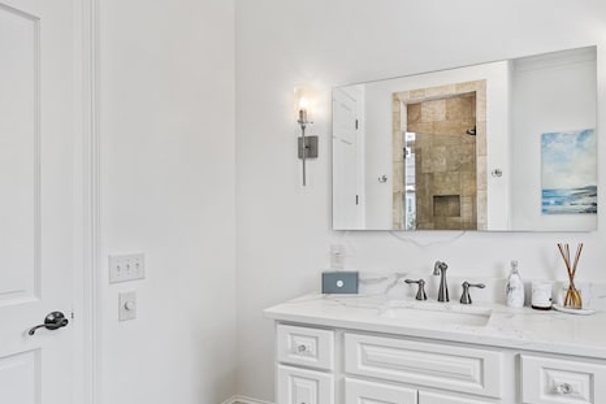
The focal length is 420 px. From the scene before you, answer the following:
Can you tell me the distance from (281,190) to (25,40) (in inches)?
52.4

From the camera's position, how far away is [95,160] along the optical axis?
74.2 inches

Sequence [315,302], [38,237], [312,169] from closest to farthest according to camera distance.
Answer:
[38,237], [315,302], [312,169]

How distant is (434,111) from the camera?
204 cm

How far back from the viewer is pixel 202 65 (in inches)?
97.8

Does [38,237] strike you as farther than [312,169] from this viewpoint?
No

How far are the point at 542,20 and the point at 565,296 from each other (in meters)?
1.22

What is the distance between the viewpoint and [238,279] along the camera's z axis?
2657 mm

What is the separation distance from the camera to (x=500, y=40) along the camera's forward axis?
1898mm

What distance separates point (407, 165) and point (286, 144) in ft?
2.47

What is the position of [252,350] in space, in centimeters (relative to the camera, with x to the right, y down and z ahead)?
(-30, 90, 258)

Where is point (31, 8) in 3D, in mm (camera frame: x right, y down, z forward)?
(-999, -719, 1701)

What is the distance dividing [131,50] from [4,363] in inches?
54.6

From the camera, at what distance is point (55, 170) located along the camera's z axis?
1.75 meters

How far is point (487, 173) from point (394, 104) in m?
0.60

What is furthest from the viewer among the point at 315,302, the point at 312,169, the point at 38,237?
the point at 312,169

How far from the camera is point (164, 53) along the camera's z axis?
2.24 meters

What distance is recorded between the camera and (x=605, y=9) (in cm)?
167

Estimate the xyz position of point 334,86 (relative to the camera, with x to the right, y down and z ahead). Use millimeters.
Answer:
(185, -645, 2362)

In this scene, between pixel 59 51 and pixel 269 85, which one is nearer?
pixel 59 51

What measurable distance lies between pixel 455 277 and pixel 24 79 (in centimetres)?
195

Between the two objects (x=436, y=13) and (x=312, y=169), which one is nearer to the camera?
(x=436, y=13)

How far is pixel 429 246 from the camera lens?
204cm
